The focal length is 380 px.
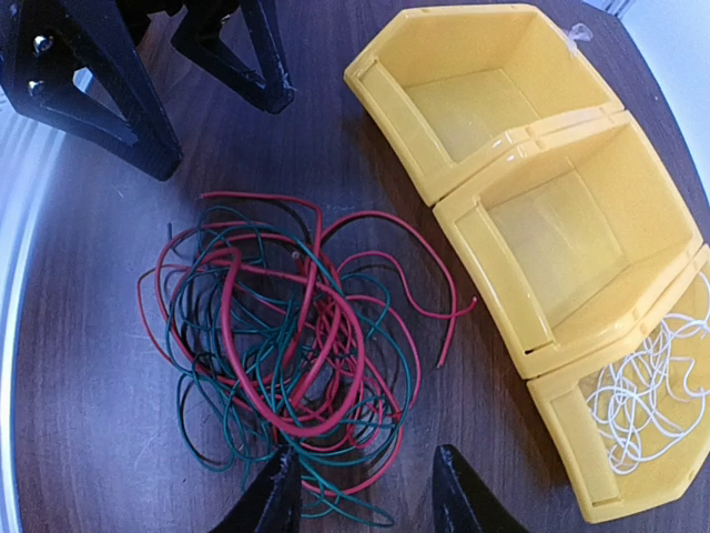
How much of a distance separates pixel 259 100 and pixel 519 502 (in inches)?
11.12

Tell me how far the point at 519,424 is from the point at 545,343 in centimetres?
6.6

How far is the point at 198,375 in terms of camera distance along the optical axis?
0.642 feet

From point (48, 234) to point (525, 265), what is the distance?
0.346 meters

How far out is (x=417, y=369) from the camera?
0.696ft

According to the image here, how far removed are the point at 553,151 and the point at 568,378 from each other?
0.131 metres

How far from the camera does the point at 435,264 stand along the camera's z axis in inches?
9.64

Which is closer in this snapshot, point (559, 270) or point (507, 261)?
point (507, 261)

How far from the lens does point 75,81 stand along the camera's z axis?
9.71 inches

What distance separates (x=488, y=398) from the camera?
22.3 centimetres

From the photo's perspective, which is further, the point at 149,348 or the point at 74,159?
the point at 74,159

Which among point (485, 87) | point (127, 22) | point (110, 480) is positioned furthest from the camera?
point (485, 87)

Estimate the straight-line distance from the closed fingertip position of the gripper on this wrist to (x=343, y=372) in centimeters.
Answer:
11.6

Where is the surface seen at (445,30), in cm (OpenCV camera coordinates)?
(6.1, -16.9, 23.3)

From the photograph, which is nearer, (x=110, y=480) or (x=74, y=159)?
(x=110, y=480)

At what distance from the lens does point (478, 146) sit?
10.99 inches

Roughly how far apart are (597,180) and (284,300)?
27.0 cm

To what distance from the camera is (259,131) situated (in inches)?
10.05

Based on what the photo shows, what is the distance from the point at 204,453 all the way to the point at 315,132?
22.6 centimetres

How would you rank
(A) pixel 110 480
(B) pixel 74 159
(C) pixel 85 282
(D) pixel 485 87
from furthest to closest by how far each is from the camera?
(D) pixel 485 87, (B) pixel 74 159, (C) pixel 85 282, (A) pixel 110 480

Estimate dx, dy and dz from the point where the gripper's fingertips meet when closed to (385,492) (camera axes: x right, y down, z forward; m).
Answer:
(0.013, 0.081, 0.103)

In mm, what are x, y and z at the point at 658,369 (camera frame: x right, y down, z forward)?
(254, 89, 243)

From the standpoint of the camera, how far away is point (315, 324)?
0.690ft

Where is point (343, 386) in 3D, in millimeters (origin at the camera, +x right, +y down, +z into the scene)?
(-10, 71, 210)

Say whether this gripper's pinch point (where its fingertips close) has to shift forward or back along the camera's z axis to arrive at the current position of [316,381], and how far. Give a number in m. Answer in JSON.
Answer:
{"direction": "forward", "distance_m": 0.118}

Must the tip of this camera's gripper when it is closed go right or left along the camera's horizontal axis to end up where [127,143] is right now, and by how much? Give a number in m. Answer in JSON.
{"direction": "left", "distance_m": 0.076}

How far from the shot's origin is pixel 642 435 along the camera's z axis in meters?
0.214
